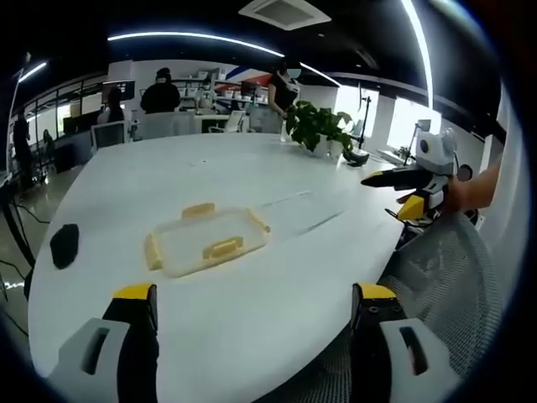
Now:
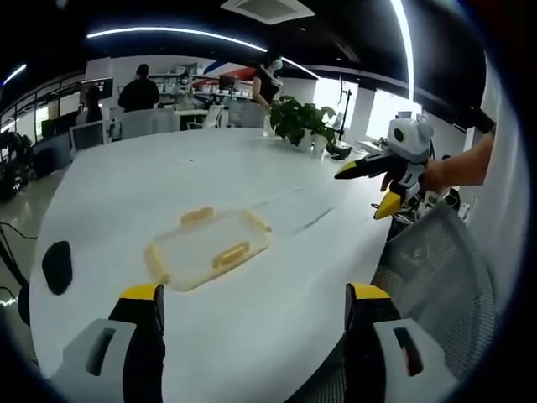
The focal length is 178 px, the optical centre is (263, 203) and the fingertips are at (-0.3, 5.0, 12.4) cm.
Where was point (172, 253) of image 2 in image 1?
[170, 243]
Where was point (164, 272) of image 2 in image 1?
[158, 258]
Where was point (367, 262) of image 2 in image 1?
[371, 268]
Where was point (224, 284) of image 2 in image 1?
[216, 275]
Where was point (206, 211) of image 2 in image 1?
[207, 207]
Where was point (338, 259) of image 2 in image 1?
[343, 263]
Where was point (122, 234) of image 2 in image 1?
[127, 223]
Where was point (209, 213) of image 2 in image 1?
[210, 209]
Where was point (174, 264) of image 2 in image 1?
[170, 253]
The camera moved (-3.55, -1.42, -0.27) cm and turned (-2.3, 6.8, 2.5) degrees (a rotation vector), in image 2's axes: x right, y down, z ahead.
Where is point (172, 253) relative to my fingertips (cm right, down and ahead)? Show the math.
Same point in image 1: (170, 243)
Lens distortion: significant, but it mostly cancels in the depth
Without the rotation = (170, 243) rotated by (2.3, -6.8, -2.5) degrees = (144, 243)
Shift in x = 144 - 172 = -28 px
Pixels from centre = 144 - 263 = -119 px
Depth = (focal length · move right - pixels from centre · move ahead) / shift = (178 · (-3.55) - (-119) · (-0.27)) / (-28) = (-631.9 - 32.13) / (-28) = -664.03 / (-28) = 23.7 cm
Right of the camera ≈ -13.8 cm
Down from the camera ≈ 7.4 cm
From the fingertips = (right, down, depth) - fingertips = (-13.8, 7.4, 23.7) - (-0.3, 5.0, 12.4) = (-13.5, 2.4, 11.3) cm
If I closed now, would that point be between the fingertips? no
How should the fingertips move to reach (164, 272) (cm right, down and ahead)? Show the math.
Same point in image 1: (158, 258)
Lens distortion: significant, but it mostly cancels in the depth
Without the rotation = (158, 258) rotated by (2.3, -6.8, -2.5) degrees = (131, 260)
Shift in x = 131 - 164 = -33 px
Pixels from centre = 131 - 263 = -132 px
Depth = (focal length · move right - pixels from centre · move ahead) / shift = (178 · (-3.55) - (-132) · (-0.27)) / (-33) = (-631.9 - 35.64) / (-33) = -667.54 / (-33) = 20.2 cm
Right of the camera ≈ -13.4 cm
Down from the camera ≈ 9.3 cm
From the fingertips = (right, down, depth) - fingertips = (-13.4, 9.3, 20.2) - (-0.3, 5.0, 12.4) = (-13.1, 4.3, 7.8) cm
If I closed now, would that point be between the fingertips? no
